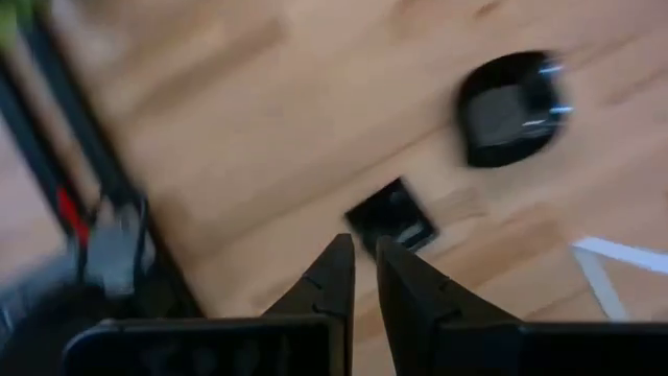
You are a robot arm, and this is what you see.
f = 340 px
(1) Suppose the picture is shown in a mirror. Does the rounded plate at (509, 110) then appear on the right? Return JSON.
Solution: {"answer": "no"}
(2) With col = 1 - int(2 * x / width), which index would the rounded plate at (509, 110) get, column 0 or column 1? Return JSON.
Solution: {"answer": "column 0"}
